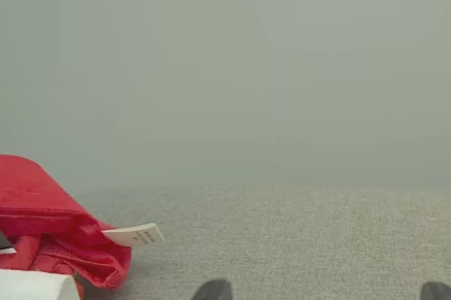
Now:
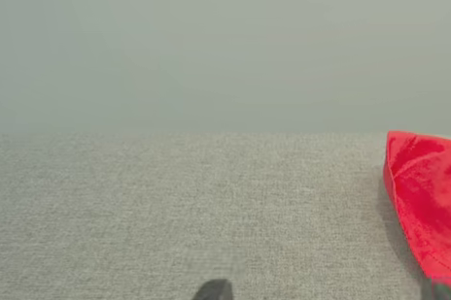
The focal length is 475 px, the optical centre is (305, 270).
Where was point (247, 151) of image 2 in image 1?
[371, 208]
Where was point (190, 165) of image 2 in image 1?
[324, 220]
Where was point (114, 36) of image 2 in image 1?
[238, 99]
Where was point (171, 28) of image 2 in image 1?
[288, 92]
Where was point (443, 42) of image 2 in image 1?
out of view
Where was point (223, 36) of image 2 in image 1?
[333, 98]
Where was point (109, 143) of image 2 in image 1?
[250, 198]
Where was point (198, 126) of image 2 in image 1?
[305, 177]
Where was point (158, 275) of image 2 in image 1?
out of view
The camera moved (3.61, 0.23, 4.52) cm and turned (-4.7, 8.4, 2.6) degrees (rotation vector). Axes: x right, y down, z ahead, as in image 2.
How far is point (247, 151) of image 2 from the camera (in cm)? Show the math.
Same point in image 1: (371, 208)
Lens distortion: small
Without the rotation = (371, 208) rotated by (4.7, -8.4, -2.6) degrees = (298, 167)
Disparity in x = 298 − 247 = 51 px
Pixels from centre = 298 − 305 = -7 px
Depth = (focal length × move right − pixels from centre × move ahead) ÷ disparity = (475 × 3.61 − (-7) × 4.52) ÷ 51 = (1714.75 − (-31.64)) ÷ 51 = 1746.39 ÷ 51 = 34.2 cm
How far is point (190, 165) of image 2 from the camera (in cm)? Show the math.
Same point in image 1: (324, 220)
Lens distortion: small
Without the rotation = (324, 220) rotated by (4.7, -8.4, -2.6) degrees = (251, 181)
Disparity in x = 251 − 190 = 61 px
Pixels from centre = 251 − 305 = -54 px
Depth = (focal length × move right − pixels from centre × move ahead) ÷ disparity = (475 × 3.61 − (-54) × 4.52) ÷ 61 = (1714.75 − (-244.08)) ÷ 61 = 1958.83 ÷ 61 = 32.1 cm
